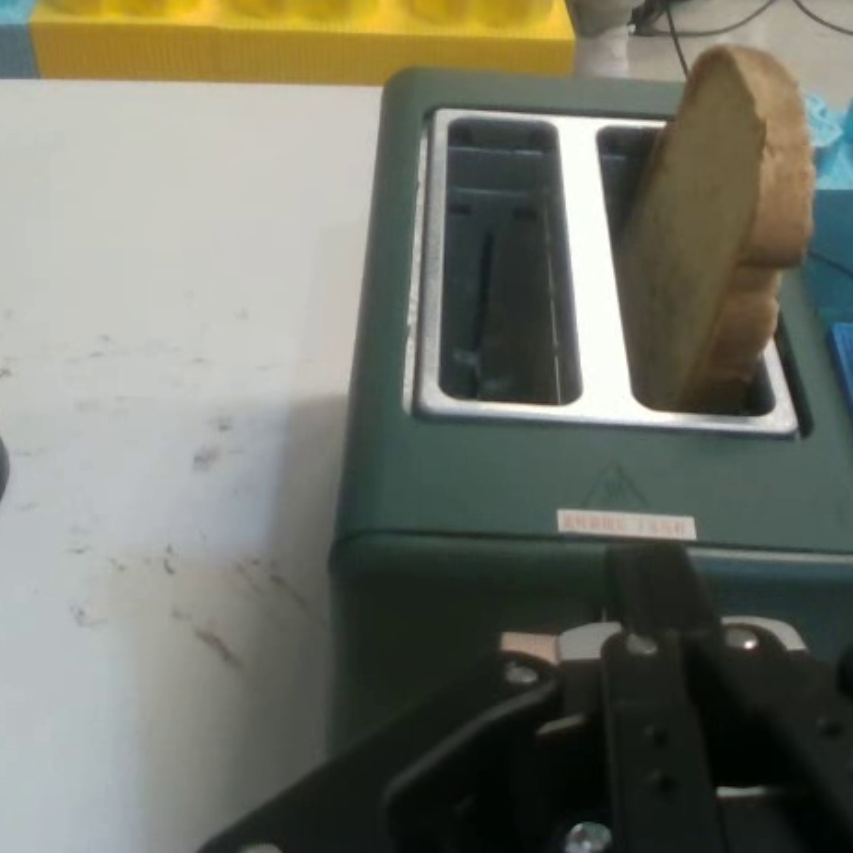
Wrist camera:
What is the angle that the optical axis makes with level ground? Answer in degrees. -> 45
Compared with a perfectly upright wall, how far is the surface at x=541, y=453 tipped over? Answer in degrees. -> 90
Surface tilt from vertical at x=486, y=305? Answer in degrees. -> 5
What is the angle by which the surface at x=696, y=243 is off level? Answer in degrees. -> 81
